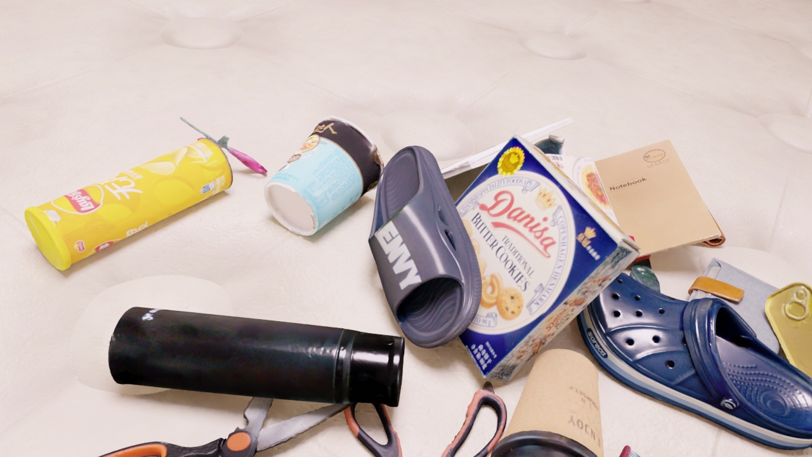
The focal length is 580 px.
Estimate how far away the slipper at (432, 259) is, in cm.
61.4
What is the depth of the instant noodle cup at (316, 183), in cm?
70.1
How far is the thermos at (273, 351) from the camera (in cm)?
51.6
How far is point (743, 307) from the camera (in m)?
0.645
